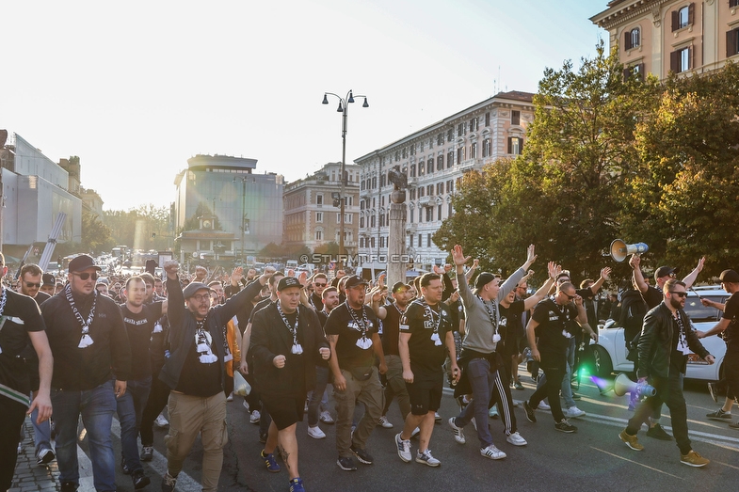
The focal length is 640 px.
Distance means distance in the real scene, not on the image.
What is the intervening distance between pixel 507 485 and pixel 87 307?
3.87 meters

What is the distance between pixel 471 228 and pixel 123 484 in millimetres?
36265

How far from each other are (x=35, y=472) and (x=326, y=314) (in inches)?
154

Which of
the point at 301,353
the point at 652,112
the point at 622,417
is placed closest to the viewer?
the point at 301,353

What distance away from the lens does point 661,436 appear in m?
7.27

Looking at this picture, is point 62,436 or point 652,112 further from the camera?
point 652,112

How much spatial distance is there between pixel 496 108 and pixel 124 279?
44033mm

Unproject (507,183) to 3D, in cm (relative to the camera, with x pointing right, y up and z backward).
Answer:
(670, 300, -3126)

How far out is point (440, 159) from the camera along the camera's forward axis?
2642 inches

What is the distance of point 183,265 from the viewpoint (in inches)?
2796

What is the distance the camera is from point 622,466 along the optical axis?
6259 millimetres

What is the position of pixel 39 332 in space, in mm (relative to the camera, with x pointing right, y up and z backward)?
(-2296, -602, -4421)

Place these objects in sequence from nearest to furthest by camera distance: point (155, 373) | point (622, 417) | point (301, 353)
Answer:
point (301, 353) < point (155, 373) < point (622, 417)

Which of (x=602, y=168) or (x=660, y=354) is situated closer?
(x=660, y=354)

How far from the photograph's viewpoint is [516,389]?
1091 centimetres

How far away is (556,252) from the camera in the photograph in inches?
1123

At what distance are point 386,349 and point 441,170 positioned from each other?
60.2m

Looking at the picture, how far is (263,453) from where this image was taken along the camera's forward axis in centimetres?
626

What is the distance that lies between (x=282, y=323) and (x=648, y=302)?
4.77 meters

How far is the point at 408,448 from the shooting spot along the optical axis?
257 inches

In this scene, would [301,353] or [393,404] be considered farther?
[393,404]

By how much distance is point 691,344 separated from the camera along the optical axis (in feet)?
21.8

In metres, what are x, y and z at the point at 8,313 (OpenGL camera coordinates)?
(-2.43, -0.46, -4.30)
